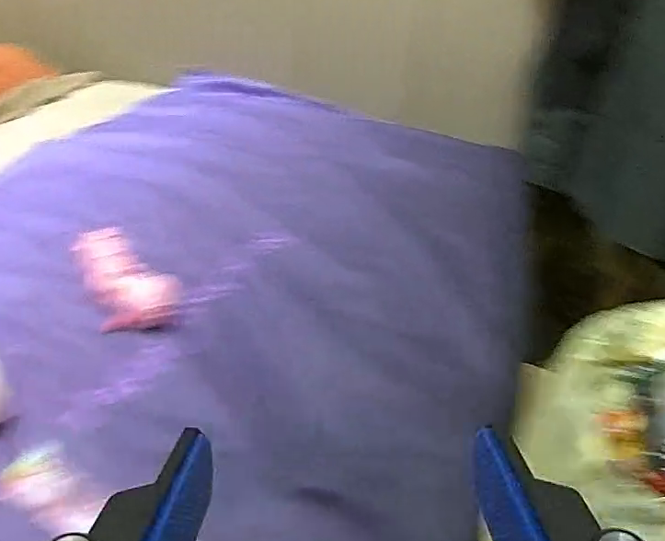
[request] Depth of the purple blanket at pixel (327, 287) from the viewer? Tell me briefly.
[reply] 452 millimetres or so.
